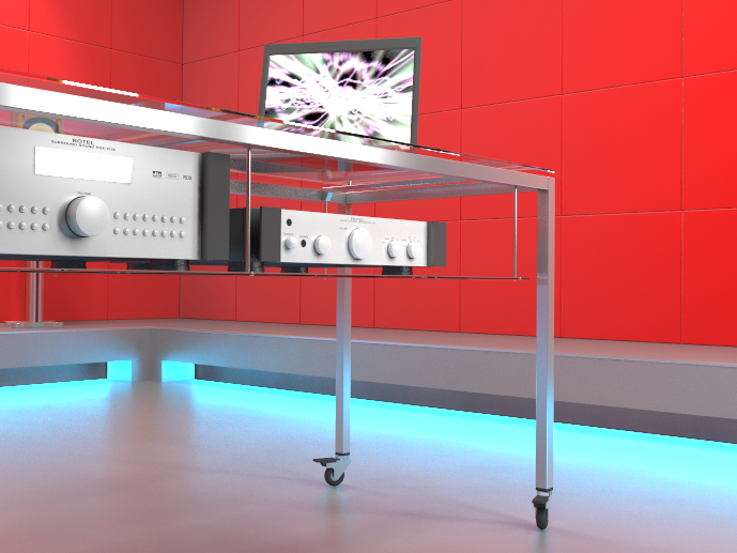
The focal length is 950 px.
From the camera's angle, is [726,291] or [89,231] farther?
[726,291]

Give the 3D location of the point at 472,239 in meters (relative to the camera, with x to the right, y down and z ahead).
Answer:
(0.46, -0.17, 4.21)

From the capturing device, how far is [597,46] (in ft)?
12.6

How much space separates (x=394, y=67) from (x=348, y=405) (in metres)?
0.77

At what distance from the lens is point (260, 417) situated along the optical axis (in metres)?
3.26

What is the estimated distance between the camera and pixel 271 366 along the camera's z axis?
3888 mm

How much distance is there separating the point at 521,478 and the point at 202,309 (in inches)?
133

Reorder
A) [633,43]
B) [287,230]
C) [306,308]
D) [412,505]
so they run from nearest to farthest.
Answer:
[287,230] → [412,505] → [633,43] → [306,308]

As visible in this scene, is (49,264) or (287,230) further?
(49,264)

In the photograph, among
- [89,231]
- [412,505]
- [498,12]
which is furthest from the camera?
[498,12]

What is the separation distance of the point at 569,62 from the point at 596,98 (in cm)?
20

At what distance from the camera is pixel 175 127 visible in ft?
3.80

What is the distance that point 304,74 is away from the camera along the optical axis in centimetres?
198

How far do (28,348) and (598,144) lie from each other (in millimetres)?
2498

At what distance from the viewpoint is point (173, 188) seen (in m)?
1.21

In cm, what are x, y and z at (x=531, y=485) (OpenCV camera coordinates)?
(38, 49, 223)

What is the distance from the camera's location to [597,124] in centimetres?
383

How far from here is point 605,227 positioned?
380 centimetres

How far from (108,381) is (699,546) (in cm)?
318

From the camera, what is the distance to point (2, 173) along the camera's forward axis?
1.03 meters

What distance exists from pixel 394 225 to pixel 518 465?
113cm

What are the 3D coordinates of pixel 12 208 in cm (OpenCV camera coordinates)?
(-40, -8, 104)

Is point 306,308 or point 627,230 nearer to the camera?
point 627,230
